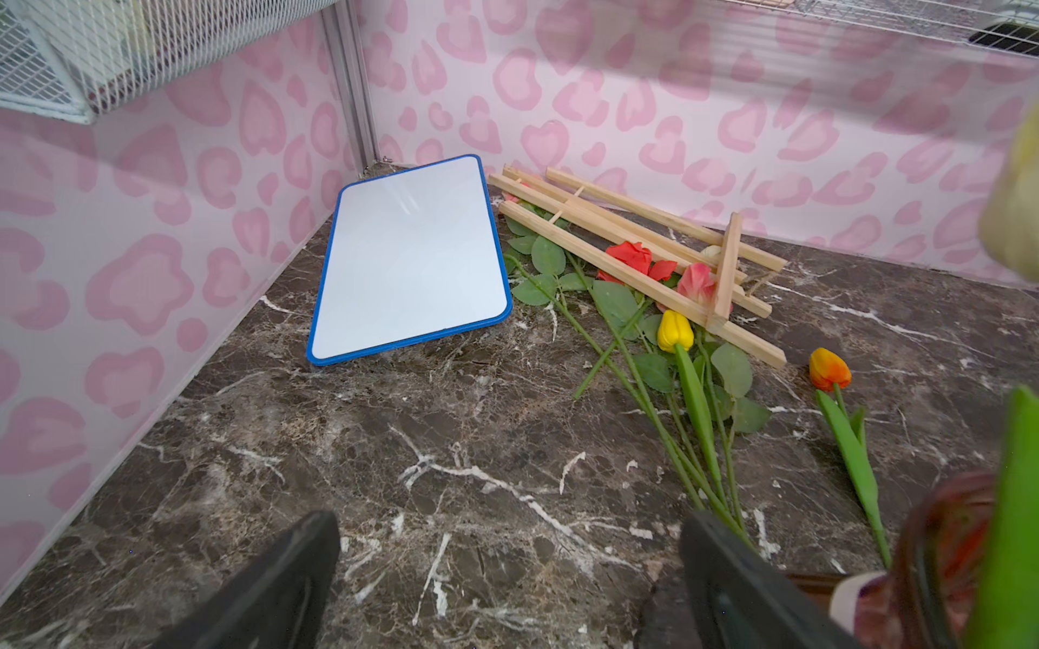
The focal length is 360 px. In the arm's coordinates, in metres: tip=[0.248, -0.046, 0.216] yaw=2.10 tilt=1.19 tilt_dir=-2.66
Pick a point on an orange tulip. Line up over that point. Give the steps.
Orange tulip: pixel (828, 370)
Spot straight below the gripper: (468, 612)
Error right in the picture ≈ 0.354 m
Error up in the picture ≈ 0.188 m
Picture right, in the arm's axes = (cos(yaw), sin(yaw)) = (cos(2.10), sin(2.10)) = (-0.505, 0.863)
Picture up, in the arm's axes = (-sin(yaw), cos(yaw)) = (-0.863, -0.505)
Move = error right × picture right + error up × picture up = 0.354 × (-0.505, 0.863) + 0.188 × (-0.863, -0.505) = (-0.341, 0.211) m
New position = tip + move = (0.248, -0.046) + (-0.341, 0.211) = (-0.093, 0.165) m
Distance to move = √((-0.341)² + 0.211²) = 0.401 m
Lined up already (within 0.02 m)? 0.401 ≥ 0.02, so no
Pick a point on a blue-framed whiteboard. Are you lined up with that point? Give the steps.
Blue-framed whiteboard: pixel (413, 278)
Spot straight below the gripper: (468, 612)
Error right in the picture ≈ -0.081 m
Error up in the picture ≈ 0.275 m
Picture right, in the arm's axes = (cos(yaw), sin(yaw)) = (cos(2.10), sin(2.10)) = (-0.505, 0.863)
Picture up, in the arm's axes = (-sin(yaw), cos(yaw)) = (-0.863, -0.505)
Move = error right × picture right + error up × picture up = -0.081 × (-0.505, 0.863) + 0.275 × (-0.863, -0.505) = (-0.196, -0.209) m
New position = tip + move = (0.248, -0.046) + (-0.196, -0.209) = (0.052, -0.255) m
Distance to move = √((-0.196)² + (-0.209)²) = 0.287 m
Lined up (within 0.02 m)? 0.287 ≥ 0.02, so no
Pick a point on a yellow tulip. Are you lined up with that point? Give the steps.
Yellow tulip: pixel (676, 332)
Spot straight below the gripper: (468, 612)
Error right in the picture ≈ 0.199 m
Error up in the picture ≈ 0.219 m
Picture right, in the arm's axes = (cos(yaw), sin(yaw)) = (cos(2.10), sin(2.10)) = (-0.505, 0.863)
Picture up, in the arm's axes = (-sin(yaw), cos(yaw)) = (-0.863, -0.505)
Move = error right × picture right + error up × picture up = 0.199 × (-0.505, 0.863) + 0.219 × (-0.863, -0.505) = (-0.289, 0.061) m
New position = tip + move = (0.248, -0.046) + (-0.289, 0.061) = (-0.041, 0.015) m
Distance to move = √((-0.289)² + 0.061²) = 0.295 m
Lined up (within 0.02 m)? 0.295 ≥ 0.02, so no
